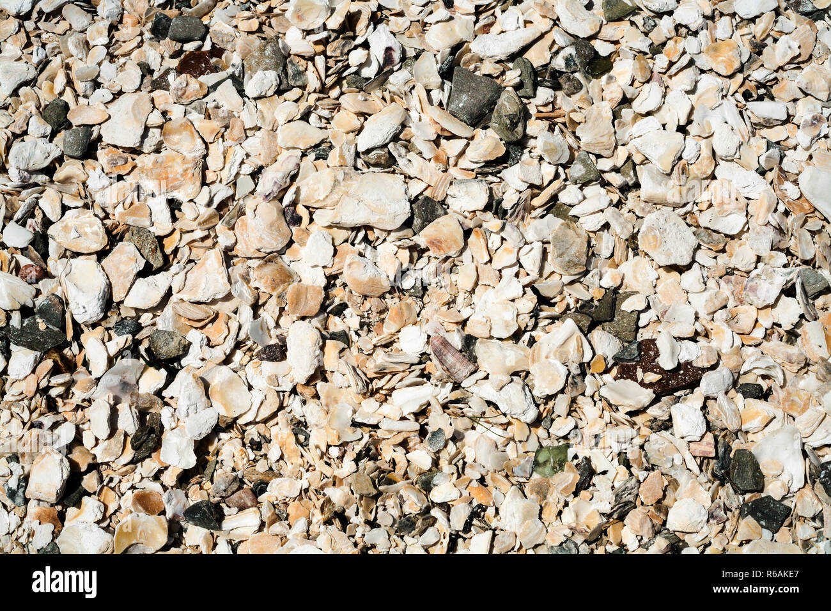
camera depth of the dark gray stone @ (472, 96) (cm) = 43
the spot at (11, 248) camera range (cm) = 43
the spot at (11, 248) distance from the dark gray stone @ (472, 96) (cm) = 23
